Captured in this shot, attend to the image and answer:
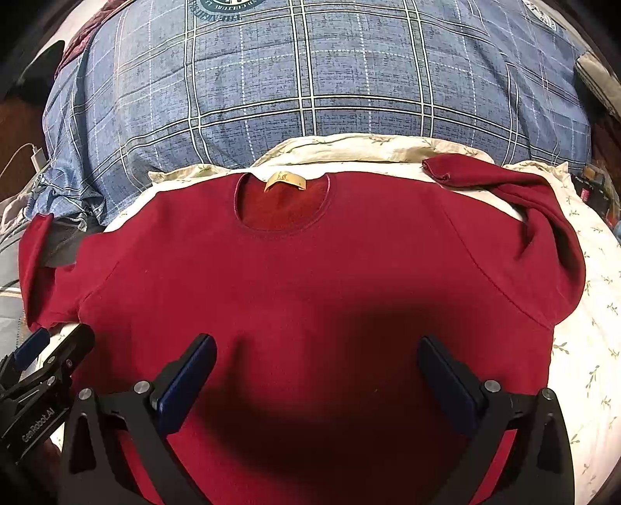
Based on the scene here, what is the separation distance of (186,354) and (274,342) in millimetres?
49

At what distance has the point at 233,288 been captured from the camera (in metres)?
0.148

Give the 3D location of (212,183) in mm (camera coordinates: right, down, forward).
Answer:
(-112, -87, 235)

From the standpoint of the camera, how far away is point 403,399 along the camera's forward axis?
0.317 ft

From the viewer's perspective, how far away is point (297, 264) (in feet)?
0.514

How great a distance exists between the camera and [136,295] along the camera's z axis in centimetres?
14.7

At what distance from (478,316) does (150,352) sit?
8.10 inches

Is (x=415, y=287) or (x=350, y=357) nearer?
(x=350, y=357)

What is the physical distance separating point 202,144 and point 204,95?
6.9cm

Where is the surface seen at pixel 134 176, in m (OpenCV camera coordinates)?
(-0.278, -0.133, 0.271)

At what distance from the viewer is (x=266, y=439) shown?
0.293 feet

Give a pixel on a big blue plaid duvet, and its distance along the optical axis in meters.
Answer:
[310,78], 0.225 meters

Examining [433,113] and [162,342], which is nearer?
[162,342]

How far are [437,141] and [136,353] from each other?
376mm

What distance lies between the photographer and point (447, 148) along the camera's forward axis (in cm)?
25.2

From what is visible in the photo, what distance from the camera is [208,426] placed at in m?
0.093

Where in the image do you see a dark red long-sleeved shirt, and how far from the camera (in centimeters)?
[310,272], 15.1 centimeters

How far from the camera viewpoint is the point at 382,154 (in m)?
0.258

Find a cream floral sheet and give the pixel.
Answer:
(590, 349)
